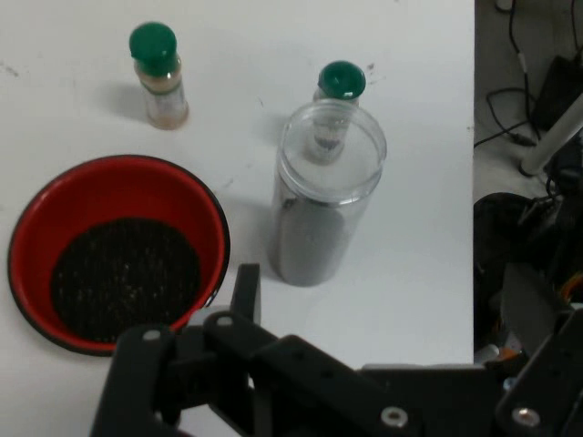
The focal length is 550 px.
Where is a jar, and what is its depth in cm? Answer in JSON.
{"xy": [324, 199], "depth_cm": 31.2}
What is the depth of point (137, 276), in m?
0.420
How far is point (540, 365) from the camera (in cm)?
11.1
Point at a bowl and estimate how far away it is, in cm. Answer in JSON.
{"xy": [118, 165], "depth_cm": 43.2}
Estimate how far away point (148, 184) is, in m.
0.445
